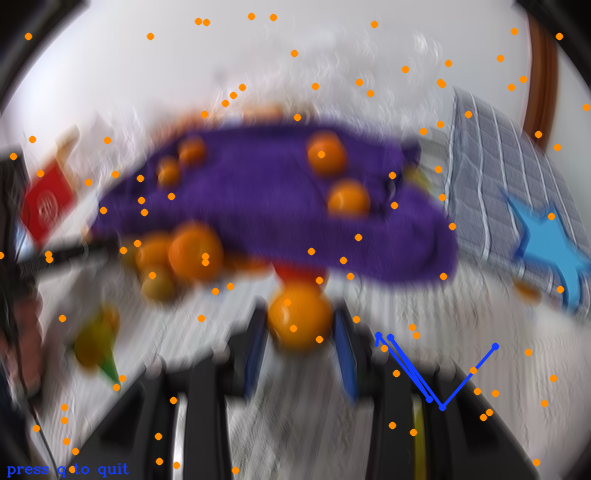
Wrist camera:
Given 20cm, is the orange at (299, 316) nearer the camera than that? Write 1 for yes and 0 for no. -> 1
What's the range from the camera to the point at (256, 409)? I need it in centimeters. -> 9.6cm.
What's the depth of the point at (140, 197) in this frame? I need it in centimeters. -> 23.8cm.
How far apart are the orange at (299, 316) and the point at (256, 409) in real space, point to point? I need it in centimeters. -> 5.7cm.
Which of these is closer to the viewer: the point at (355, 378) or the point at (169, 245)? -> The point at (355, 378).
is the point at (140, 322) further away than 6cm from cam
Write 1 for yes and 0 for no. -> 1
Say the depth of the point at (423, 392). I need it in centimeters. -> 6.1cm.
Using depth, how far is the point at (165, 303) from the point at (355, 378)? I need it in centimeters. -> 13.8cm.
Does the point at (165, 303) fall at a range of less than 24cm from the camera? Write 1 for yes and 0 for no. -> 1
